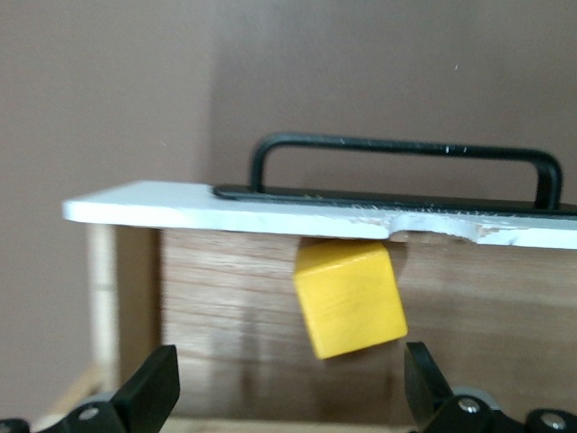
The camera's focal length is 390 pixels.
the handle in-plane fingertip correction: 13.5 centimeters to the right, 7.5 centimeters up
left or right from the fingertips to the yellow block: right
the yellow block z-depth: 19.5 centimeters
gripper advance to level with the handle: 4.7 centimeters
